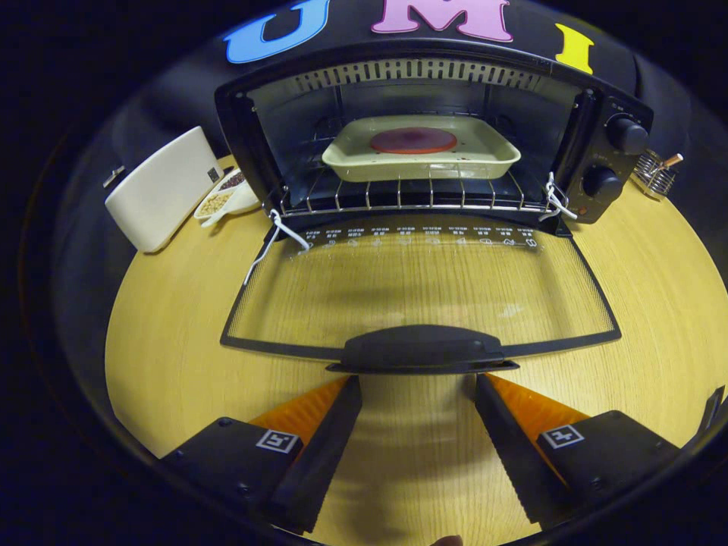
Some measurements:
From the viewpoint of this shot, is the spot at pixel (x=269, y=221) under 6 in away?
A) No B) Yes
A
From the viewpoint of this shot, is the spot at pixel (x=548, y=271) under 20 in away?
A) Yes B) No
A
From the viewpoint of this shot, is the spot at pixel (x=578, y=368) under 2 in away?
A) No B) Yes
A
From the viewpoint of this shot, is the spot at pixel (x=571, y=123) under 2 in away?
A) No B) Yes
A
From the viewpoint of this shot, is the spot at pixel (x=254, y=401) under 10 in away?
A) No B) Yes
B
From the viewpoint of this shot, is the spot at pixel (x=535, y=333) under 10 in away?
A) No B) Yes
B
